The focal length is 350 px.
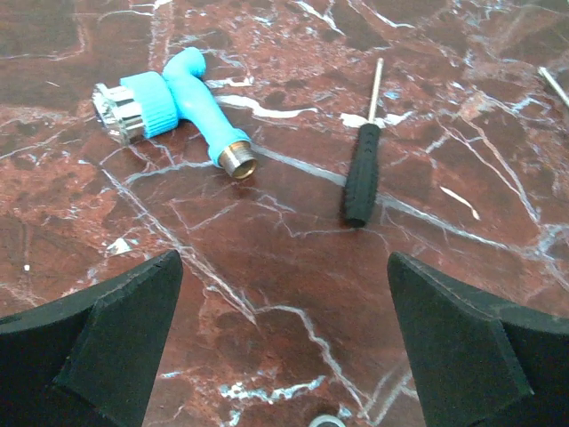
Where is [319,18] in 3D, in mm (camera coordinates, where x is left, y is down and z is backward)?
(-28, -168, -294)

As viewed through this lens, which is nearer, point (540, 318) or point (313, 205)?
point (540, 318)

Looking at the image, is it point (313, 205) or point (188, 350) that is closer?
point (188, 350)

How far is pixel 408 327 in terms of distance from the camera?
0.126 metres

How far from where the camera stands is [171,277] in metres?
0.137

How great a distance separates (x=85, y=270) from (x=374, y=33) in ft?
0.918

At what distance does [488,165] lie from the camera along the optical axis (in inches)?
9.63

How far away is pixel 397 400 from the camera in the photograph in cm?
18.1

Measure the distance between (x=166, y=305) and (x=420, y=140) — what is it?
20.4 cm

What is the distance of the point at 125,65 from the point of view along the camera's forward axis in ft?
0.851

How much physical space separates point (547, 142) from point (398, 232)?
0.471 ft

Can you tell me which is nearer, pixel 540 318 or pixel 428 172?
pixel 540 318

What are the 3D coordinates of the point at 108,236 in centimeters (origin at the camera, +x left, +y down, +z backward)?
(10.6, 1.2, -20.7)

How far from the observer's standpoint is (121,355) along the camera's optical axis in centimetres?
9.7

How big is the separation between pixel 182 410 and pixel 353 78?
0.812 ft

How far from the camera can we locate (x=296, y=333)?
19.2 centimetres

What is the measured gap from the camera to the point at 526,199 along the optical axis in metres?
0.236
